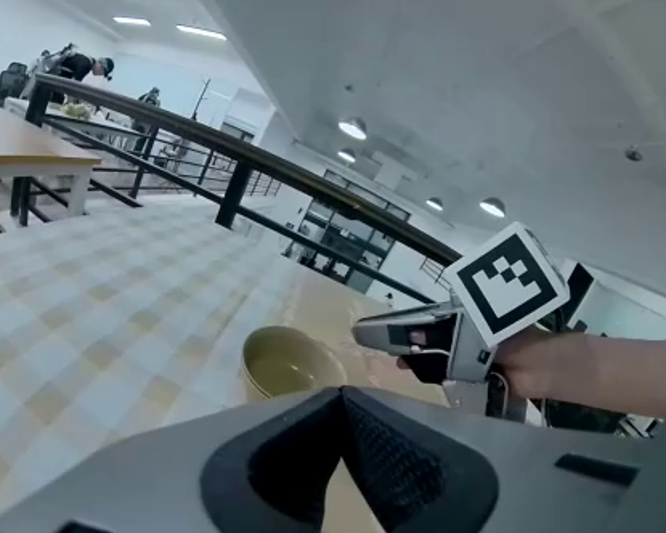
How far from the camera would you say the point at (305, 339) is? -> 11.6 in
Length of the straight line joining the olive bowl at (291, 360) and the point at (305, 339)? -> 1.2 in
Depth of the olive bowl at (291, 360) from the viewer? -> 11.2 in
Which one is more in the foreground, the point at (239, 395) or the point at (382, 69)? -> the point at (239, 395)
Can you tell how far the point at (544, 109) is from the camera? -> 87.8 in
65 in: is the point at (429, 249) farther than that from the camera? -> no
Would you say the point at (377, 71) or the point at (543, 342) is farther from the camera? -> the point at (377, 71)
